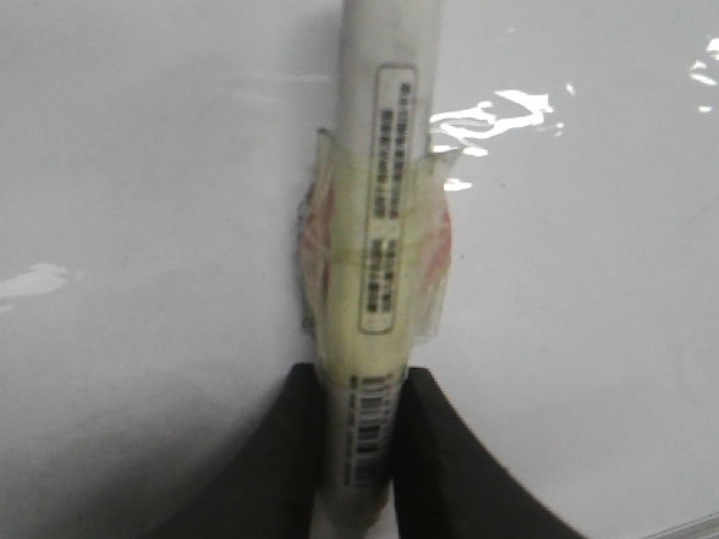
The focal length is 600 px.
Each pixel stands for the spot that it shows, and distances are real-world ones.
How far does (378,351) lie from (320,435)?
17mm

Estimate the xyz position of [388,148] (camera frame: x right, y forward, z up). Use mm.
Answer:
(4, 90, 18)

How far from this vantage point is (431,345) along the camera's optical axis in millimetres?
131

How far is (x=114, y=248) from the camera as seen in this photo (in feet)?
0.389

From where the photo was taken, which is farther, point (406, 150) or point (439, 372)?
point (439, 372)

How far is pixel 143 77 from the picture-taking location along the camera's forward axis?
111 millimetres

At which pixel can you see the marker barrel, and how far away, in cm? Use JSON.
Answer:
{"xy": [380, 265], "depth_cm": 9.7}

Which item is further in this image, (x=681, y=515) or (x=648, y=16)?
(x=681, y=515)

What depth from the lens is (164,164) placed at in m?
0.115

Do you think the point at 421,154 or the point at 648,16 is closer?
the point at 421,154

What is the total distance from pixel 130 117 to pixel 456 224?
6.7cm

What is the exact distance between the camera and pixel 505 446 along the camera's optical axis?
139mm

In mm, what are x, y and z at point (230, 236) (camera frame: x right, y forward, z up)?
(-26, 120, 7)

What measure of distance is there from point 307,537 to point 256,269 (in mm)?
54

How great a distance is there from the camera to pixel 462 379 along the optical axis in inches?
5.27

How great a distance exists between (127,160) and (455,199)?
0.212 feet

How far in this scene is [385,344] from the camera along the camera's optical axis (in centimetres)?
10.3

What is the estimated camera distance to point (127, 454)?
130 millimetres
